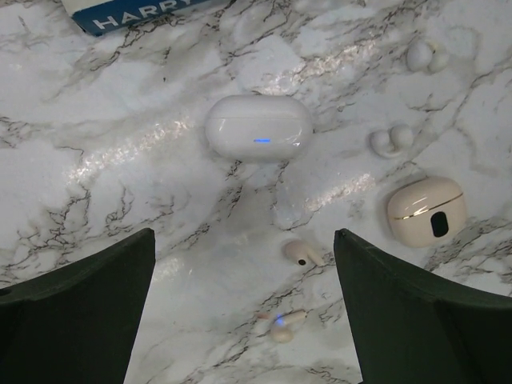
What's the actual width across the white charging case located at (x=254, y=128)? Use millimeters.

about 41 mm

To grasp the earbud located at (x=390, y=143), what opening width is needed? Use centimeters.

about 1.8 cm

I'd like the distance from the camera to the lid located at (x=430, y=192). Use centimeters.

about 21.2 cm

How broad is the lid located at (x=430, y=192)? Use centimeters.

about 2.1 cm

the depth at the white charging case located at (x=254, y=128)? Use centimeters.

about 19.0 cm

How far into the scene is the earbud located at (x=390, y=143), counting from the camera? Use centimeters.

about 22.0 cm

